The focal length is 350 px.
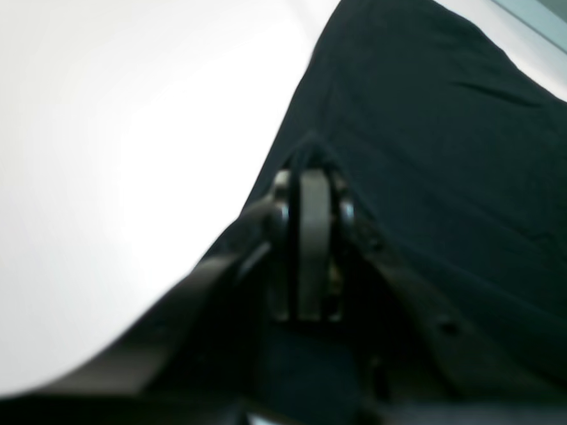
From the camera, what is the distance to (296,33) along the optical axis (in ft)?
0.902

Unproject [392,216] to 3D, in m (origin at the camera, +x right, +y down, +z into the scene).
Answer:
(0.077, 0.003, 0.239)

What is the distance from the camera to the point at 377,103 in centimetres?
27.7

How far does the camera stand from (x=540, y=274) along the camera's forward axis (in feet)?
0.843

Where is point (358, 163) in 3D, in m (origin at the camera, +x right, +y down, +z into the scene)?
(0.055, -0.035, 0.250)

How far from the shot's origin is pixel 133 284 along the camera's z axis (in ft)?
0.567

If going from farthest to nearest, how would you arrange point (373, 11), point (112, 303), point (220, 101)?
point (373, 11) > point (220, 101) > point (112, 303)

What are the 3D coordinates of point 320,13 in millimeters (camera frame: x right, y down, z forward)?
(32, -168, 292)

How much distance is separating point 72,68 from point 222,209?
11.9 centimetres

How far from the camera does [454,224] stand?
10.08 inches

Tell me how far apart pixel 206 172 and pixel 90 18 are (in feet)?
0.405

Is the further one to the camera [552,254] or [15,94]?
[552,254]

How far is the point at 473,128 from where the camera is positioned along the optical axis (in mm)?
306

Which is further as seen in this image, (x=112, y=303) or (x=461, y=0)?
(x=461, y=0)

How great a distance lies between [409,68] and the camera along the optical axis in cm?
30.7

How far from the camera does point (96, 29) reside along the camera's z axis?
22.1 centimetres

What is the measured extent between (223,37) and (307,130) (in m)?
0.090

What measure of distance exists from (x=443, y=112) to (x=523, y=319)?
18.0 centimetres

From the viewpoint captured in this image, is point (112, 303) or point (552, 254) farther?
point (552, 254)

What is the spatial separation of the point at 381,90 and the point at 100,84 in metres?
0.205

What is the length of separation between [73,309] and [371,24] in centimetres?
31.4

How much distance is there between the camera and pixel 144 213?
187 mm

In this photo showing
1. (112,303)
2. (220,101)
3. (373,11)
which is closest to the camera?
(112,303)
